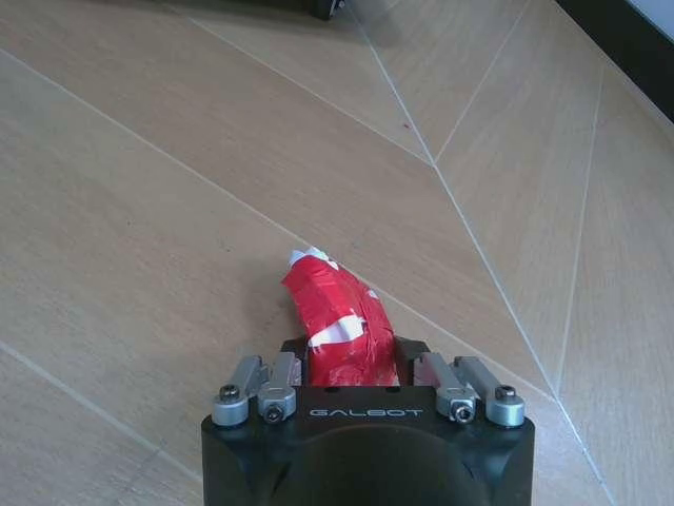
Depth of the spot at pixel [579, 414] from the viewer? I'd say 256 millimetres.
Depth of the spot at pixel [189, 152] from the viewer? I'd say 268 millimetres.
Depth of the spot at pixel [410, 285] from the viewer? I'd say 269 millimetres.
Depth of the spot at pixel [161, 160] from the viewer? I'd say 260 millimetres.
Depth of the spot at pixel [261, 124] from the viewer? I'd say 295 millimetres.
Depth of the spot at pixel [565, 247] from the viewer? I'd say 341 millimetres.
